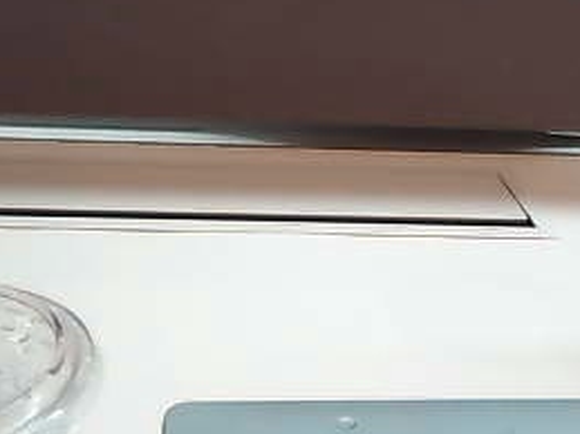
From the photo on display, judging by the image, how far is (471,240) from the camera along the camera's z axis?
0.609 m

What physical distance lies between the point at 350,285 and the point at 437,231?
98 millimetres

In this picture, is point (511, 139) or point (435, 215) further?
point (511, 139)

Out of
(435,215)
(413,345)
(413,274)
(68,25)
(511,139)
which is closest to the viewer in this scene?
(413,345)

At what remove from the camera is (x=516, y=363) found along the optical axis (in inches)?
18.88

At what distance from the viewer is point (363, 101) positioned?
73.3 centimetres

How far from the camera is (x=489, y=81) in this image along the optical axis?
73.2cm

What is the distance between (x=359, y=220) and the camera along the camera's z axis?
0.629m

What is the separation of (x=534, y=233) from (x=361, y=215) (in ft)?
0.350

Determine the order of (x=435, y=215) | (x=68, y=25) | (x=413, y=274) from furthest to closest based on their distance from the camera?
(x=68, y=25), (x=435, y=215), (x=413, y=274)

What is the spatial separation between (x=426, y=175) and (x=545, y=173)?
8.9 cm

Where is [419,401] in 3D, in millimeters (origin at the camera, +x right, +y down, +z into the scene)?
(52, 75, 408)

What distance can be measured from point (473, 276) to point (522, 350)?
0.082 metres

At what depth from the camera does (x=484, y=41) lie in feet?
2.352

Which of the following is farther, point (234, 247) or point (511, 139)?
point (511, 139)

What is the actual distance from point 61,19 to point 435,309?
1.104 ft

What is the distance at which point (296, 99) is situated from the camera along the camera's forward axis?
0.729 metres

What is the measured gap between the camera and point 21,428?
238 millimetres

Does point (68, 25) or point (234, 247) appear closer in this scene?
point (234, 247)

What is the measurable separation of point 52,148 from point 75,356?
46.9cm

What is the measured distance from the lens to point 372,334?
1.632 feet

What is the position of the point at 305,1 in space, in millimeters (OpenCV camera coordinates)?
(11, -147, 696)

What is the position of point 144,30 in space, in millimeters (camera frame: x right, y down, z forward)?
(-99, -128, 698)
